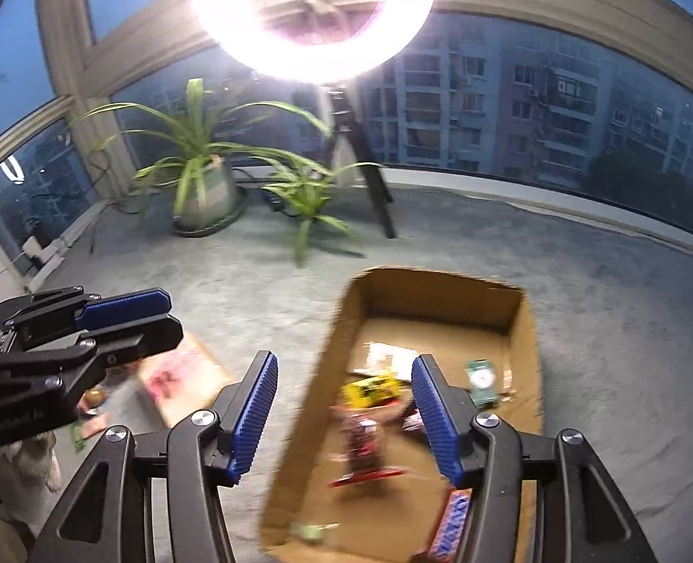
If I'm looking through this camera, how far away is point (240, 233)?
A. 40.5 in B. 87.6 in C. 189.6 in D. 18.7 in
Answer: D
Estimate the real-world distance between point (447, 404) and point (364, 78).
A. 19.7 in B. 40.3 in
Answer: A
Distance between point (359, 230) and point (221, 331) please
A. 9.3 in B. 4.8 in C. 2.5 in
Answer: A
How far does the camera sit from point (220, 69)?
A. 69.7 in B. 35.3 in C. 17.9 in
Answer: C
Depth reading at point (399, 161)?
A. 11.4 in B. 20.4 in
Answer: B
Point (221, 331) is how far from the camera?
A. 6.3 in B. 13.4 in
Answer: B
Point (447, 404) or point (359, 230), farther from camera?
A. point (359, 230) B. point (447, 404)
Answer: A
